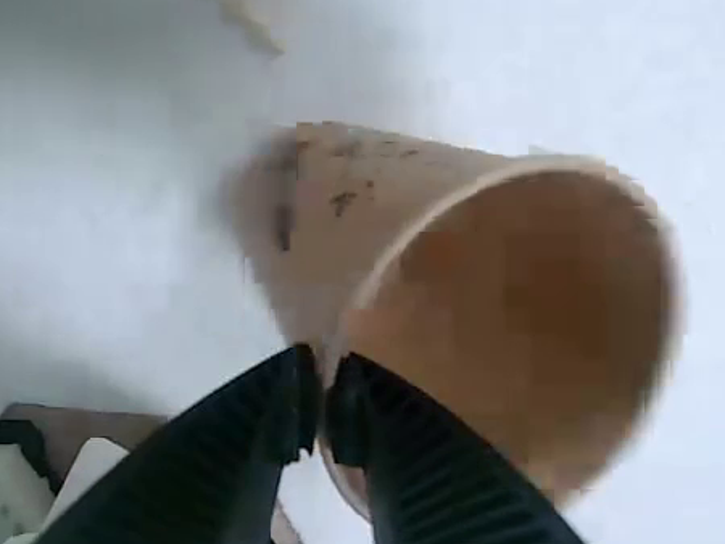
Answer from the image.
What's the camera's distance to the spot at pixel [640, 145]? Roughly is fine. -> 21 centimeters
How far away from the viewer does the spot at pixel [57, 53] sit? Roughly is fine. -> 19 centimeters
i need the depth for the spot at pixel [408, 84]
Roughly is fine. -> 20 centimeters
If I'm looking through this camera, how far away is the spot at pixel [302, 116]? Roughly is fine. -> 20 centimeters
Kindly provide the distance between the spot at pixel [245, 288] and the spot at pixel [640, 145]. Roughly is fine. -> 12 centimeters
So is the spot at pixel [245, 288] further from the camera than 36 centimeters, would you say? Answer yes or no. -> No
